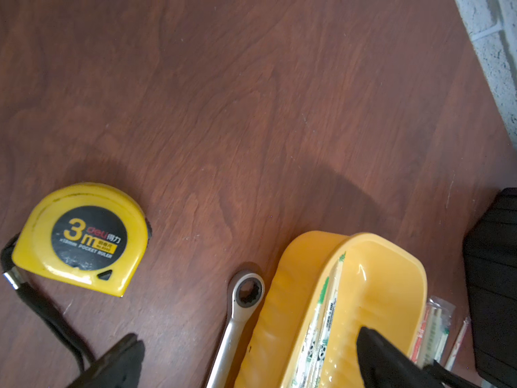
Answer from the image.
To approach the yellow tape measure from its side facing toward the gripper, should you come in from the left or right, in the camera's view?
right
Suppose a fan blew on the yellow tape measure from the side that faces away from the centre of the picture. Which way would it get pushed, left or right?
right
